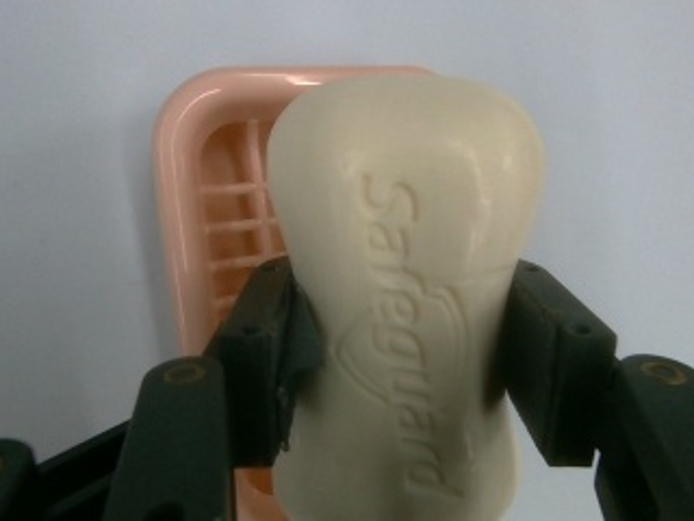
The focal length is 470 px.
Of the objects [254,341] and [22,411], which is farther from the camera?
[22,411]

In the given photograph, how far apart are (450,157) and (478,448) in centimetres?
5.1

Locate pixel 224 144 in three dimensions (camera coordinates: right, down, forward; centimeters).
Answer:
(-3.3, -3.1, 12.8)

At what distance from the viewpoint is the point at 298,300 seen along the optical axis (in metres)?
0.087

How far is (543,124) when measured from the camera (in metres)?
0.177

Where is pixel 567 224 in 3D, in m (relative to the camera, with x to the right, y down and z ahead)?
(0.087, -0.014, 0.185)

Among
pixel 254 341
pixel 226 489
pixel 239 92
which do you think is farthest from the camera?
pixel 239 92

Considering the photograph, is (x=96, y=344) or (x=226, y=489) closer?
(x=226, y=489)

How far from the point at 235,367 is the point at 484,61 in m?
0.145

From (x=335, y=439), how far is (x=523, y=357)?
0.036 metres

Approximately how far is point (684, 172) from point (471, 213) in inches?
7.23

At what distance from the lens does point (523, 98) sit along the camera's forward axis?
0.567 ft

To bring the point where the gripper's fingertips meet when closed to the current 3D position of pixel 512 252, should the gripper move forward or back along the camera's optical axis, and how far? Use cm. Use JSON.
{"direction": "back", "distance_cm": 2.9}

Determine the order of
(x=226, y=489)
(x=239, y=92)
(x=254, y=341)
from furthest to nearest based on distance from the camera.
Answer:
1. (x=239, y=92)
2. (x=254, y=341)
3. (x=226, y=489)

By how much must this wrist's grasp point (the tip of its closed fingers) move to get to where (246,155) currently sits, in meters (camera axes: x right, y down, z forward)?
(-0.038, -0.035, 0.017)

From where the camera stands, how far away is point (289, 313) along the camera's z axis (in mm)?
83

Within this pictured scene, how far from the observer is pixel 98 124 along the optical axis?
12.9 cm

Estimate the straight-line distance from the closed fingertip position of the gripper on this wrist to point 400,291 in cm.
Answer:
3.4

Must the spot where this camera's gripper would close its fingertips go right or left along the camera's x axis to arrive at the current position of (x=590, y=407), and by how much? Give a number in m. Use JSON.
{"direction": "right", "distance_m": 0.027}

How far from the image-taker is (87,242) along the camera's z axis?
0.130m

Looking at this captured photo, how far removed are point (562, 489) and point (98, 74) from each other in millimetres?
227

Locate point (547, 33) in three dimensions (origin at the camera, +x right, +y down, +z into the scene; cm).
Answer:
(7.5, -8.5, 17.4)

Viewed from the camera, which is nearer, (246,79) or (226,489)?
(226,489)

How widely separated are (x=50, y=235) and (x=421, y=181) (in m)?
0.106

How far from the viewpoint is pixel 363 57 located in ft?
0.498

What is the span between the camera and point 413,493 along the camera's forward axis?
0.083m

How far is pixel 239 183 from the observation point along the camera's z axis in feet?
0.425
